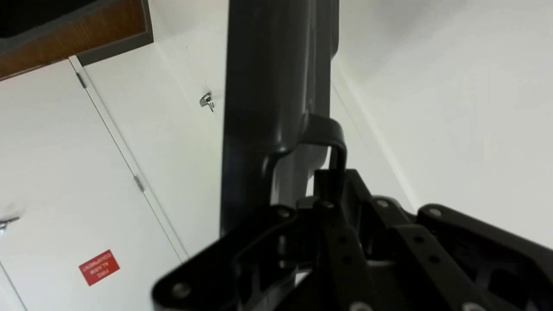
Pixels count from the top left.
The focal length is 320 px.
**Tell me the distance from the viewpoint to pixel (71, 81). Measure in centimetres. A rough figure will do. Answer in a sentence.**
The camera sees pixel (71, 81) at a depth of 212 centimetres.

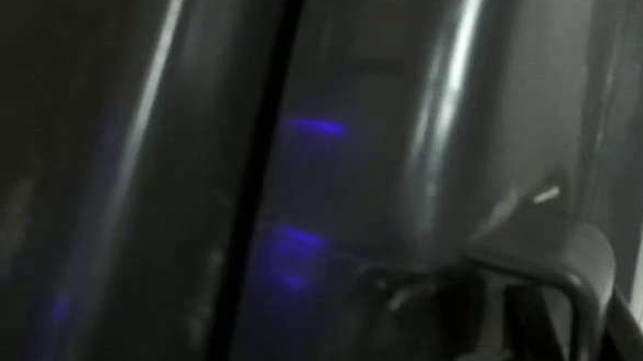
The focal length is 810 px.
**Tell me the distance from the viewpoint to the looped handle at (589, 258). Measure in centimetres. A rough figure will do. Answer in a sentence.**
The camera sees the looped handle at (589, 258) at a depth of 14 centimetres.

